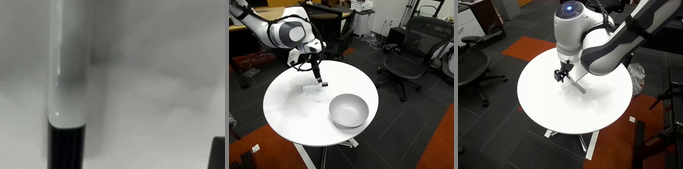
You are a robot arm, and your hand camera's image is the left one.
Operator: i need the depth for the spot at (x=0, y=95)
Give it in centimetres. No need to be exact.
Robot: 20
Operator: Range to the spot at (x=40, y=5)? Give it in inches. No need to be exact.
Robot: 7
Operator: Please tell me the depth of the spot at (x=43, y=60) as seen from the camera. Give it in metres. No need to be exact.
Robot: 0.19
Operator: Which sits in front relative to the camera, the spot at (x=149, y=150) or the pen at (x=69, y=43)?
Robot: pen at (x=69, y=43)
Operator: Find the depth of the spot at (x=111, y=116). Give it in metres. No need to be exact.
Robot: 0.21
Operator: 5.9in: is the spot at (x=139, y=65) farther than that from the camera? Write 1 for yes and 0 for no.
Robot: 1
